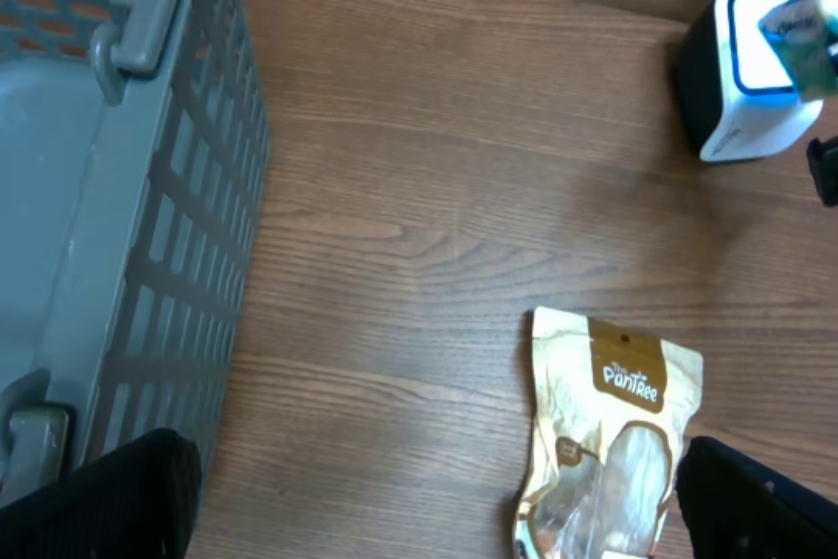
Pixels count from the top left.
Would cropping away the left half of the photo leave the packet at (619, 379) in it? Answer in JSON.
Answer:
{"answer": "yes"}
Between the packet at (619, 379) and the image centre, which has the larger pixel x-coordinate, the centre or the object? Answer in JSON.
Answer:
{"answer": "the object"}
